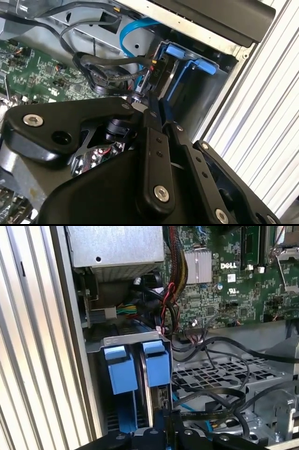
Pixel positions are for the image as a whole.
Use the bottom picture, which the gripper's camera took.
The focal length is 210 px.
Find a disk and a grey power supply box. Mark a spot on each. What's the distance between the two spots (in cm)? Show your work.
Disk: pixel (158, 366), depth ~ 17.6 cm
Grey power supply box: pixel (115, 247), depth ~ 13.8 cm
Offset in the image plane ~ 8.6 cm
Depth offset = 17.6 - 13.8 = 3.8 cm
Straight-line distance = sqrt(offset in the image plane**2 + depth offset**2) = sqrt(8.6**2 + 3.8**2) = 9.4 cm
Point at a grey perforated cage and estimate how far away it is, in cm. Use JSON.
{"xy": [213, 376], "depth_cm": 30.1}
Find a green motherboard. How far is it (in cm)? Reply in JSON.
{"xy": [234, 284], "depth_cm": 31.5}
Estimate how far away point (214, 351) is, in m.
0.348
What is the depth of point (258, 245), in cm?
27.7
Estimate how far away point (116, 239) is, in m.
0.137
